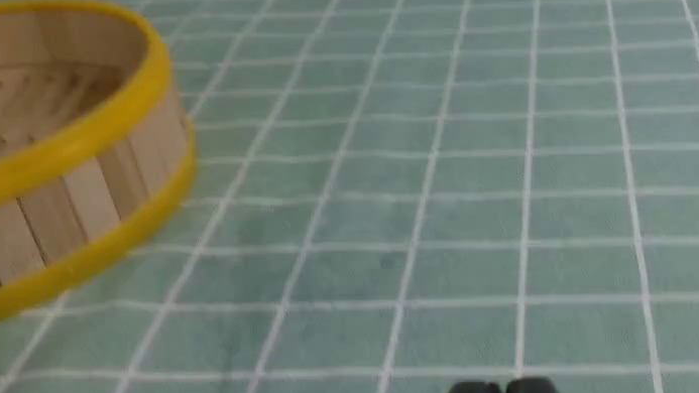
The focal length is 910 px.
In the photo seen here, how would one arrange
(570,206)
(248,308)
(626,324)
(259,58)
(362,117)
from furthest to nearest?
1. (259,58)
2. (362,117)
3. (570,206)
4. (248,308)
5. (626,324)

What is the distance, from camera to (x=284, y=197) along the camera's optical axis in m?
0.453

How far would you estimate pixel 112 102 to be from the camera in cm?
41.2

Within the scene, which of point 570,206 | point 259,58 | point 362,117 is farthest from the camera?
point 259,58

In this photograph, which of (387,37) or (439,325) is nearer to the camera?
(439,325)

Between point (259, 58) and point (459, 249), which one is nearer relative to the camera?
point (459, 249)

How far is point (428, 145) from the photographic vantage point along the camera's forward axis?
18.77 inches

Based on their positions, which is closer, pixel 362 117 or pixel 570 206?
pixel 570 206

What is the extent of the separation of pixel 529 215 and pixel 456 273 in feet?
0.172

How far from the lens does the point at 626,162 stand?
43.4 centimetres

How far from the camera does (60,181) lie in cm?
39.4

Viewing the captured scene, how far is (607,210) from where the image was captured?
1.322 ft

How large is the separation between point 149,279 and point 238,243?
0.136 ft

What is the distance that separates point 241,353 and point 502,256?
0.377 ft

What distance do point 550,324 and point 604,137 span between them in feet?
0.494

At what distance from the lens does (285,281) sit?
395mm

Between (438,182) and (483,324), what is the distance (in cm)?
11.0

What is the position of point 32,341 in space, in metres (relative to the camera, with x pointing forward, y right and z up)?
(0.388, -0.126, -0.059)

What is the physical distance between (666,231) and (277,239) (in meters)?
0.173

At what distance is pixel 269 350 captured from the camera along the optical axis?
0.359 meters

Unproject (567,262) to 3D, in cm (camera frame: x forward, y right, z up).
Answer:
(37.5, 9.1, -2.8)

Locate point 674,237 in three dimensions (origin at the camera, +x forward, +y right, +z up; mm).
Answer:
(377, 138, -17)

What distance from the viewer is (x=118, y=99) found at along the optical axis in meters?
0.416
